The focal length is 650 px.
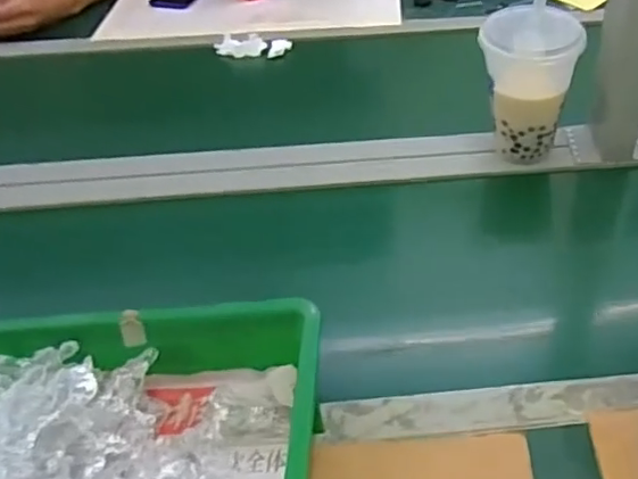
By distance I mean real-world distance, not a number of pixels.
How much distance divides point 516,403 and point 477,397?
34mm

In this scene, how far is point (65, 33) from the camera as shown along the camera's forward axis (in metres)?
1.128

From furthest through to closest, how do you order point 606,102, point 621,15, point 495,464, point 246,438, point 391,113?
point 391,113 → point 606,102 → point 621,15 → point 246,438 → point 495,464

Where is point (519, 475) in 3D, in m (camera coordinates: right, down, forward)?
(0.158, 0.184, 0.497)

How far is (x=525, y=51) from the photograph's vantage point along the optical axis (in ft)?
2.227

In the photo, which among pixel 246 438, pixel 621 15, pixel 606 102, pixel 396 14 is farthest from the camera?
pixel 396 14

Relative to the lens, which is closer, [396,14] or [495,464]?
[495,464]

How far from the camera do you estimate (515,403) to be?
54.1 centimetres

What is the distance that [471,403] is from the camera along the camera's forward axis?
55.3 cm

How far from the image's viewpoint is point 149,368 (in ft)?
1.886

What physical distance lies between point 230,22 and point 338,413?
798 millimetres

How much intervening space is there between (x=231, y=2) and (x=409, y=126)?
16.12 inches

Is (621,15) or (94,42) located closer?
(621,15)

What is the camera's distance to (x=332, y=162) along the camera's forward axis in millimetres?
1092

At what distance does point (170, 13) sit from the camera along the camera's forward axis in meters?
1.164

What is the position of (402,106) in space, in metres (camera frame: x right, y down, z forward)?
(0.171, -0.267, 1.285)

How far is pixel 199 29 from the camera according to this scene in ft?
3.781

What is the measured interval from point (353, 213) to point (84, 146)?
1.604ft

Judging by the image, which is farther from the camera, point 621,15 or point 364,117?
point 364,117

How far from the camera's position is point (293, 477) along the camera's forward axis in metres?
0.442

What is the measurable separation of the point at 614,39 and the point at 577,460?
0.451 metres

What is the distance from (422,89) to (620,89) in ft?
1.958

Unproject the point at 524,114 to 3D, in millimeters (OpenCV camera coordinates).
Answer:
(236, -143, 709)
